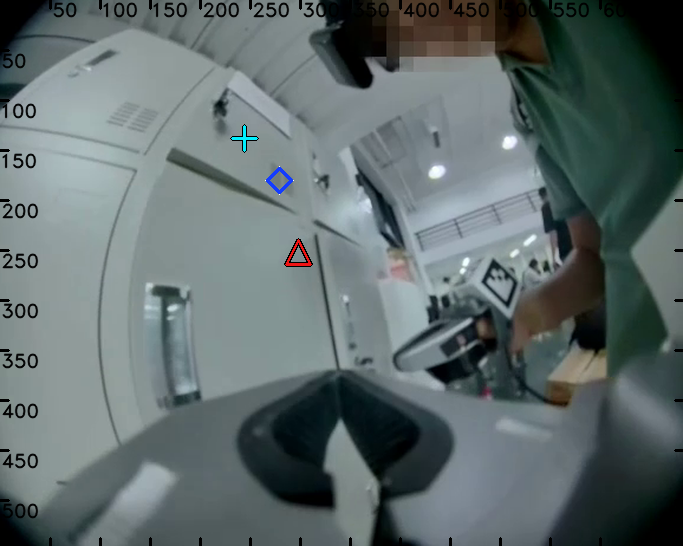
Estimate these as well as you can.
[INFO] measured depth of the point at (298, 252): 0.340 m.
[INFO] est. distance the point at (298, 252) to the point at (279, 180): 0.184 m.
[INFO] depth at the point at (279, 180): 0.371 m.
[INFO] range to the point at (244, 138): 0.306 m.
